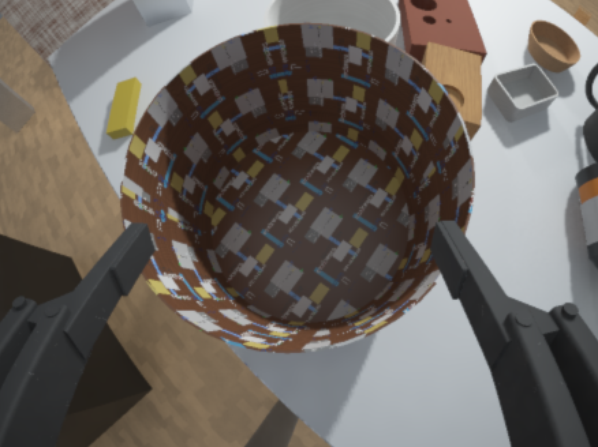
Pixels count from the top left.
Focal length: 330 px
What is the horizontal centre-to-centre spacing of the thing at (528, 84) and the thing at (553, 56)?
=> 11cm
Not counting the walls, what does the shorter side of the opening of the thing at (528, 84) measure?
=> 4cm
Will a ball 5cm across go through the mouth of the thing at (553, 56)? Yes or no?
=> yes
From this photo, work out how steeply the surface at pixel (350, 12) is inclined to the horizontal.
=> 86°
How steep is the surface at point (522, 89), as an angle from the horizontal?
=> 0°
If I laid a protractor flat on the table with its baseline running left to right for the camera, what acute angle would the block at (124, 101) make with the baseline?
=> 83°
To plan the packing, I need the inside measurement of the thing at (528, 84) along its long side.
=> 7cm
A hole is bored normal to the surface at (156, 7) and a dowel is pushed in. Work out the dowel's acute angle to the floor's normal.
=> 90°
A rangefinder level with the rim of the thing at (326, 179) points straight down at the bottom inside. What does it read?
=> 13cm
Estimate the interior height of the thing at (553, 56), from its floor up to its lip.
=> 2cm
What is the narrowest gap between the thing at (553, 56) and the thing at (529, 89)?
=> 3cm
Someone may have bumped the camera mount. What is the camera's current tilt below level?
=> 74°
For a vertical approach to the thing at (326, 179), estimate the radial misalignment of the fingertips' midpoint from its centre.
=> 5cm
